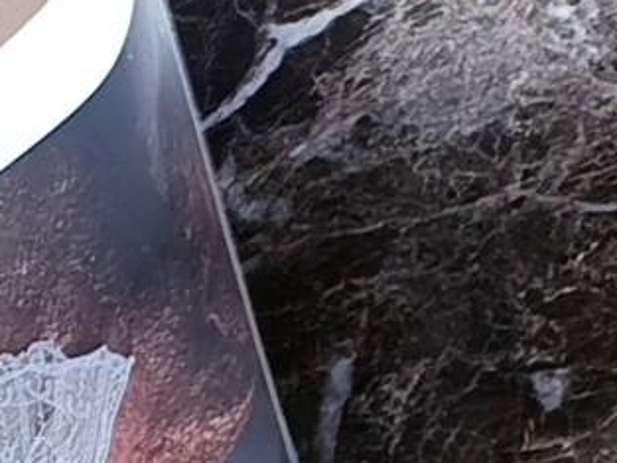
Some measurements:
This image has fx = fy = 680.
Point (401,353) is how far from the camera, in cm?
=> 13.7
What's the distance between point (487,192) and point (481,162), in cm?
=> 0.6
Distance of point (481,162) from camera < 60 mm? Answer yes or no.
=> No
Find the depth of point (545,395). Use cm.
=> 12.1
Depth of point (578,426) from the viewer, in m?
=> 0.117
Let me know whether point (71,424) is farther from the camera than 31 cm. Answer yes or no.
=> No
